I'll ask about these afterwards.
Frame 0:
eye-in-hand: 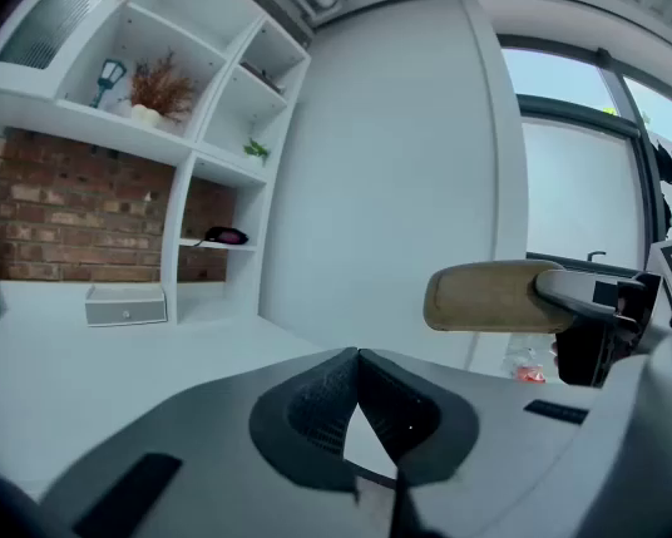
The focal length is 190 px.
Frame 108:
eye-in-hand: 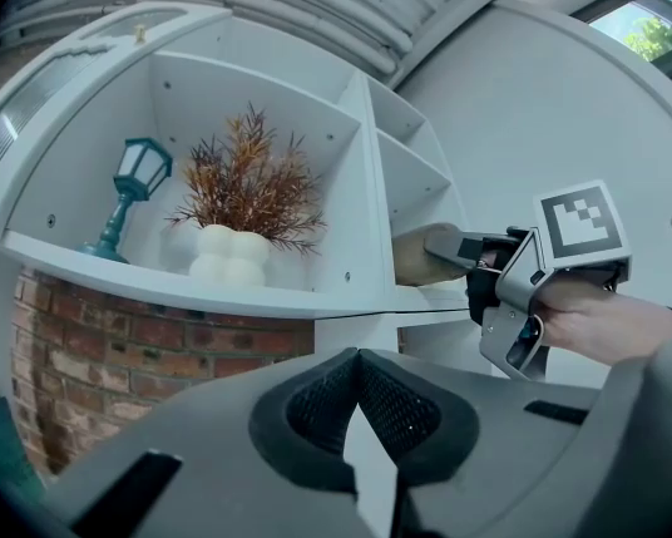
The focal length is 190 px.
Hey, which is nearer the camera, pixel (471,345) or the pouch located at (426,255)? pouch located at (426,255)
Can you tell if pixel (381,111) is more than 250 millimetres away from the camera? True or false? true
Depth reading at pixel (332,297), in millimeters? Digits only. 174
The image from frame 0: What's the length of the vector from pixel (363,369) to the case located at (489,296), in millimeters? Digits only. 157
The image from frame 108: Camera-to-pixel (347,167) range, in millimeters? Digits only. 300
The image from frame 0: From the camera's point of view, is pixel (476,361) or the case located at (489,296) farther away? pixel (476,361)
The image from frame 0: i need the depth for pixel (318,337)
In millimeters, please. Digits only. 761
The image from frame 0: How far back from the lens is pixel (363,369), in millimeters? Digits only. 99
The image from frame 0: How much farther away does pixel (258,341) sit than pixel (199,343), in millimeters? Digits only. 85
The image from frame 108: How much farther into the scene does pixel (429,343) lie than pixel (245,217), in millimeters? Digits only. 185
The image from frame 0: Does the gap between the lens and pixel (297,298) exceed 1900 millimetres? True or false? false
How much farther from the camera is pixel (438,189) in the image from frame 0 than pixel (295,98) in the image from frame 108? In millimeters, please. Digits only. 288
